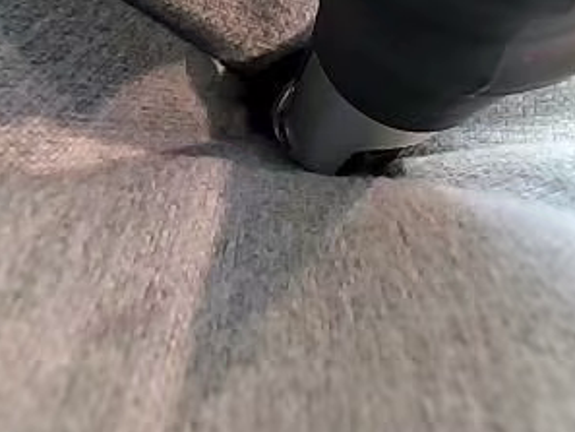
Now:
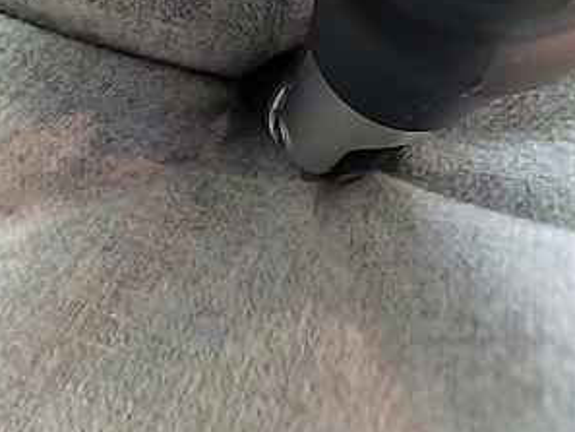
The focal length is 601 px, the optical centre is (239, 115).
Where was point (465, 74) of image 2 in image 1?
on the gripper
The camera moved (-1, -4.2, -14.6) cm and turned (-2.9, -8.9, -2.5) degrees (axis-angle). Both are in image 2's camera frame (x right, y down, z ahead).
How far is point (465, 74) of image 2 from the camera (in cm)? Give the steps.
Match in image 1: it moves with the camera, so can't triangulate
Depth ≈ 7.2 cm
